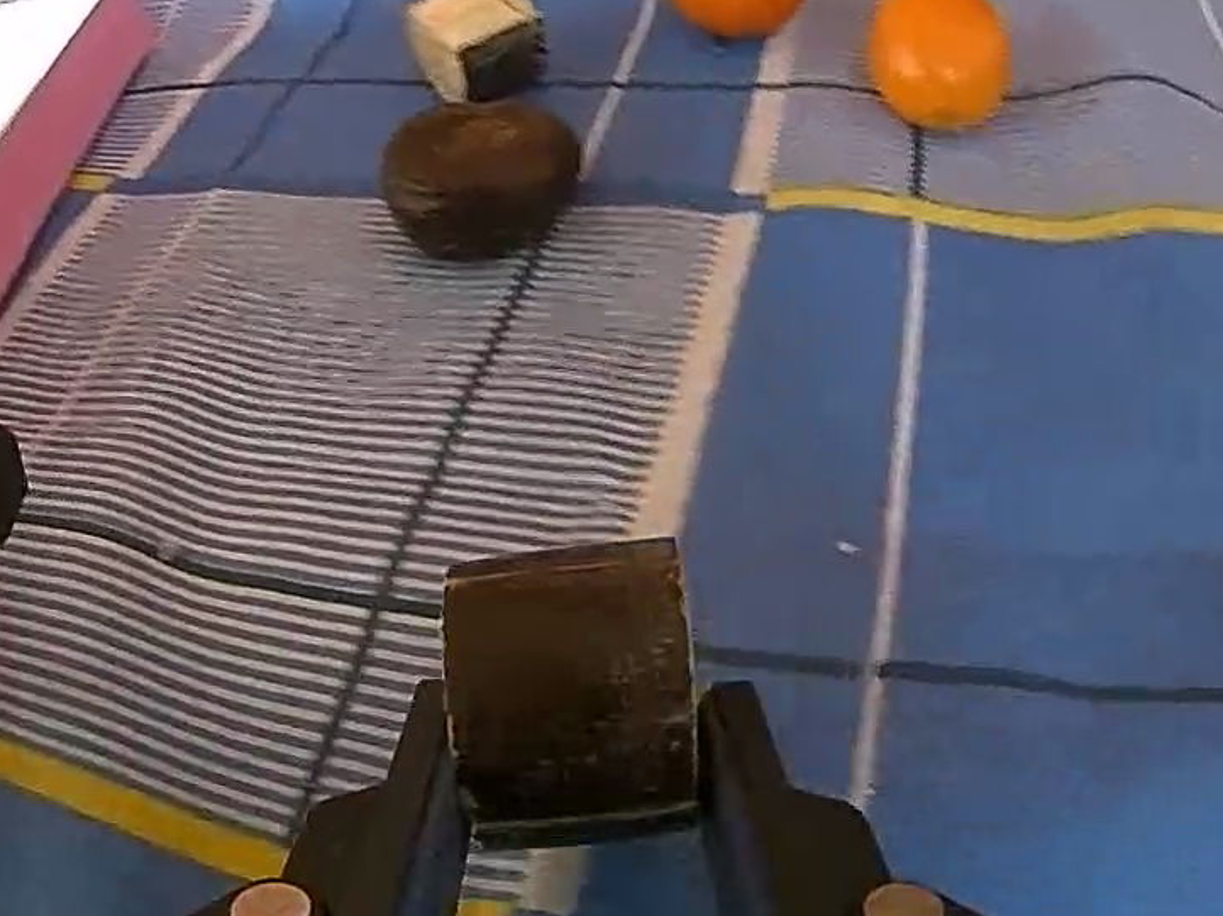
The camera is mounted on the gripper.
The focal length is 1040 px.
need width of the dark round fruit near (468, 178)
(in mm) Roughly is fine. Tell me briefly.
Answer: It measures about 42 millimetres.
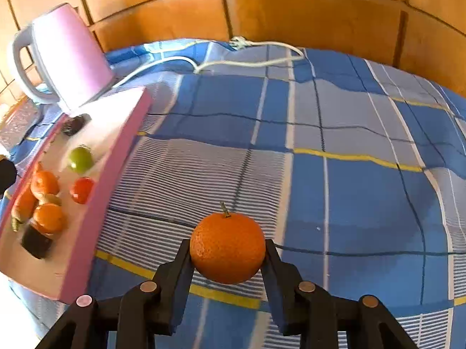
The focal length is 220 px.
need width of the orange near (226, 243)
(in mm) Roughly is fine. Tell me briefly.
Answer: It measures about 37 millimetres.
